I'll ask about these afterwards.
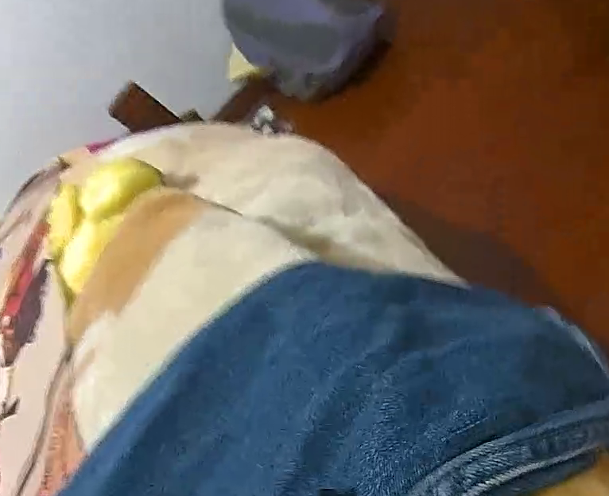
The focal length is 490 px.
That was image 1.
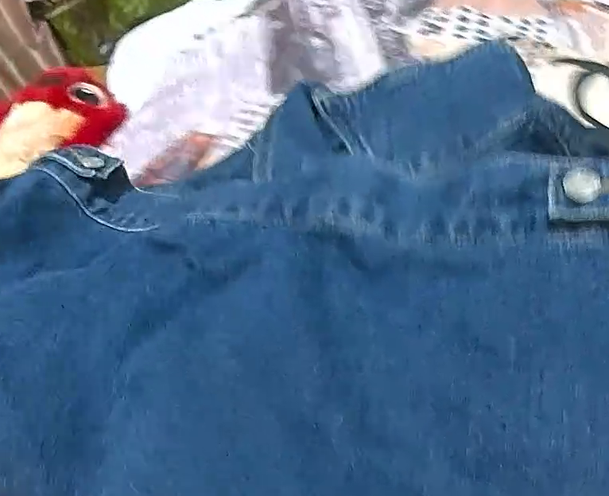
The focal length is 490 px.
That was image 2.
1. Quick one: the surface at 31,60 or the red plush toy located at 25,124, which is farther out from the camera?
the surface at 31,60
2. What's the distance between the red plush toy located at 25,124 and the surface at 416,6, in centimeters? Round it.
47 cm
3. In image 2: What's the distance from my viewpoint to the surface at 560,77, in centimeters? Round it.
28 cm
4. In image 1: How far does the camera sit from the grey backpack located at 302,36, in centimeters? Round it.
121 cm
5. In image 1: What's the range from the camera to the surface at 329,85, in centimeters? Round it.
124 cm
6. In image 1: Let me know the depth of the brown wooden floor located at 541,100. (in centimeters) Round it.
88 cm
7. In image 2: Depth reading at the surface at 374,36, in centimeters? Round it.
46 cm
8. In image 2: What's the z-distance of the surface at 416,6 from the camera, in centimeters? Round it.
46 cm
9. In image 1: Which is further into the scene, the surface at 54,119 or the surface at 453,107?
the surface at 54,119
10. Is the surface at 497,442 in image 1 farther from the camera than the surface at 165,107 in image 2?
no
